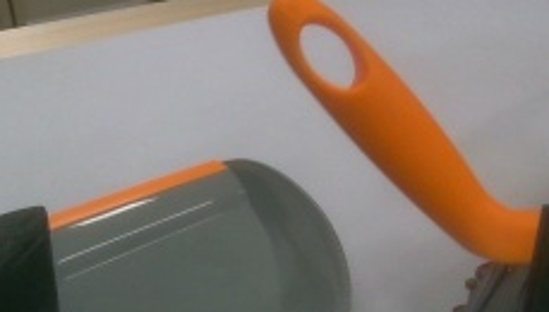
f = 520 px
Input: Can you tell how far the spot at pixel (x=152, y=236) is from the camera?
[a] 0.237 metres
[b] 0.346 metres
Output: [a] 0.237 metres
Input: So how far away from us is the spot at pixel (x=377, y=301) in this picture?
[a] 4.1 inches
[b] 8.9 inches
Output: [b] 8.9 inches
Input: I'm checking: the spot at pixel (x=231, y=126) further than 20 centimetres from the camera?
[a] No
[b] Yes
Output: [b] Yes
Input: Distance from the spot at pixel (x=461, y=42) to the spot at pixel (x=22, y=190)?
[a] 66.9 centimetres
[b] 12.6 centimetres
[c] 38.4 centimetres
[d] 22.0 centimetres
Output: [c] 38.4 centimetres
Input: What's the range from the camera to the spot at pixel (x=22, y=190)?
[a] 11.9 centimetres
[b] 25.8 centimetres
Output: [b] 25.8 centimetres
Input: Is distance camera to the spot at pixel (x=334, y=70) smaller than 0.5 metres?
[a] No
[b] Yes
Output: [b] Yes
